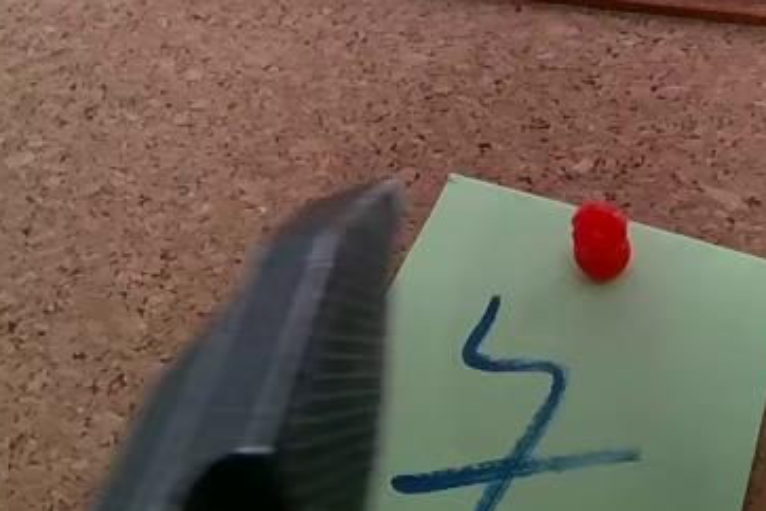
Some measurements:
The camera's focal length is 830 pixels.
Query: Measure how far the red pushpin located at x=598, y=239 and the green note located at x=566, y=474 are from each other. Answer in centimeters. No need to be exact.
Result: 3
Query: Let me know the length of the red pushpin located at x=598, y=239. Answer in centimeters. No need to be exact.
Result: 1
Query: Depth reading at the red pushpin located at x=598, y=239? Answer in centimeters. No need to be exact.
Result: 11
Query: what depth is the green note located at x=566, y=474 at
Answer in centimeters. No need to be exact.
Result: 10
